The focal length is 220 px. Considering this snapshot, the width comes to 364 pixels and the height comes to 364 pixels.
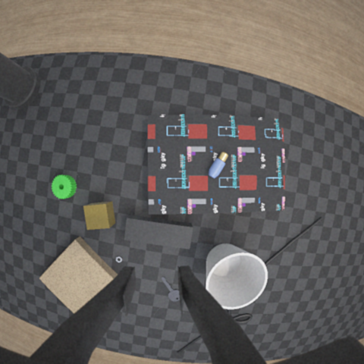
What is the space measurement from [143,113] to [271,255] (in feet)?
1.12

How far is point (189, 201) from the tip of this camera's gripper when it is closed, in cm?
19.0

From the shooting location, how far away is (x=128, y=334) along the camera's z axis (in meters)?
0.36

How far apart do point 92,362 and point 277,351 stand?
4.580 ft

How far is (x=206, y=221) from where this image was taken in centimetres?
36.0

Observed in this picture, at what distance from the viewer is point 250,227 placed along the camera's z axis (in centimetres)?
36.4

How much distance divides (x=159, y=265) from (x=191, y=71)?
343 millimetres

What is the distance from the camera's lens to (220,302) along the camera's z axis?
0.28 meters

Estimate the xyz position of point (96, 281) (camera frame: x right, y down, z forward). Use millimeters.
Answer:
(-145, 171, 330)

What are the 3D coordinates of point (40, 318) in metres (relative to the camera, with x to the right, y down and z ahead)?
(-0.312, 0.310, 0.349)

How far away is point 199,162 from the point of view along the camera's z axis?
1.078 ft

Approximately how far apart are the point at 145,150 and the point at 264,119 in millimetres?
202

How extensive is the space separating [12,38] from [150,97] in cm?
158.2

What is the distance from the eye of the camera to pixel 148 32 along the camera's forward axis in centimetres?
103.5

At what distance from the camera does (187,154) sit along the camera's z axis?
0.33 meters

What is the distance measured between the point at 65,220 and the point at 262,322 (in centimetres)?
44.2

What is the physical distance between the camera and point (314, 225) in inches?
14.36

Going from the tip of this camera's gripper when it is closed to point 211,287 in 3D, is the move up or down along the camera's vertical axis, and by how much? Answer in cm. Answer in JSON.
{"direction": "down", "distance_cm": 9.2}

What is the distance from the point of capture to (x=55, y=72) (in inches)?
13.34

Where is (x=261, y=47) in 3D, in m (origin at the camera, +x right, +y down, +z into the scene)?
(0.484, -0.787, 1.069)
